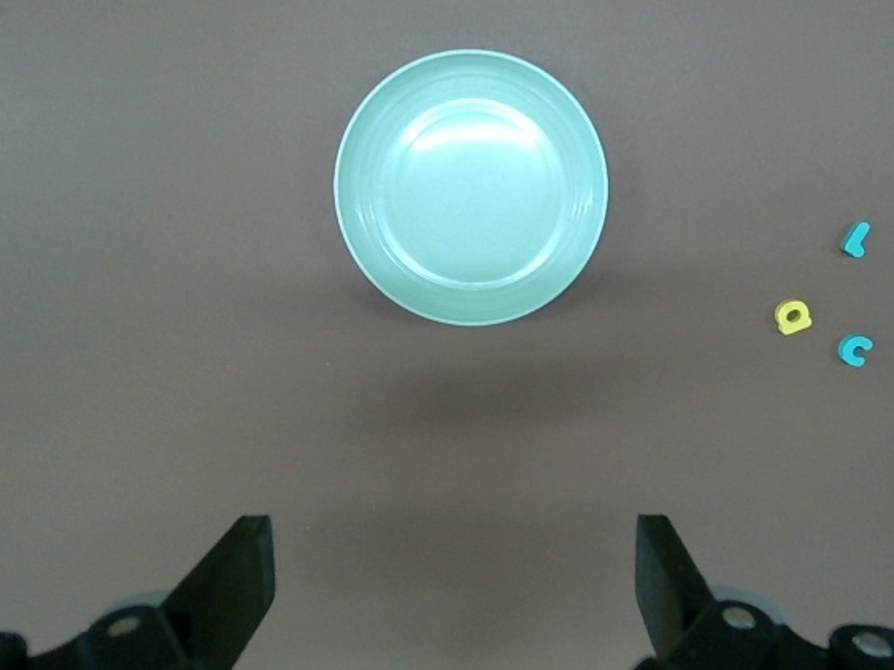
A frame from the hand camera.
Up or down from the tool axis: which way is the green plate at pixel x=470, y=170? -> up
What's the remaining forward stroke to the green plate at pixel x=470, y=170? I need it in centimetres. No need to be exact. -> 31
